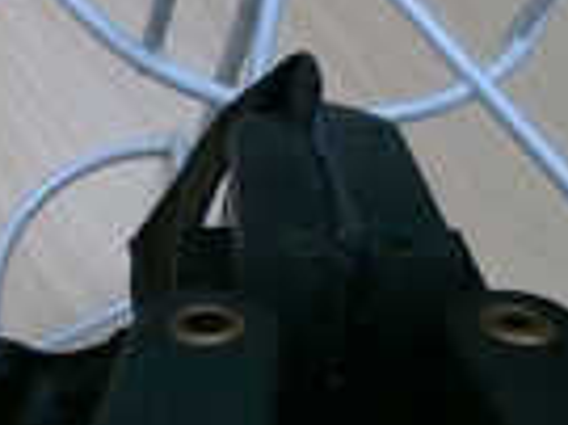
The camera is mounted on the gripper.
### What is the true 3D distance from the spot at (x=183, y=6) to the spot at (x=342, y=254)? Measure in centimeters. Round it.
33 cm or so.

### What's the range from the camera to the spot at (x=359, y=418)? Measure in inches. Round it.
3 in or so.

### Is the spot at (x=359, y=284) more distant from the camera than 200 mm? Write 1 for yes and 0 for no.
0

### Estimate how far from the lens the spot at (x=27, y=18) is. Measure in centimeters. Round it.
Estimated at 37 cm.

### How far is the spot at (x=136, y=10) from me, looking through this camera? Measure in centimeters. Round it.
39 cm or so.

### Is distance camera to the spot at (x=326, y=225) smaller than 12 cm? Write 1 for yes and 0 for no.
1

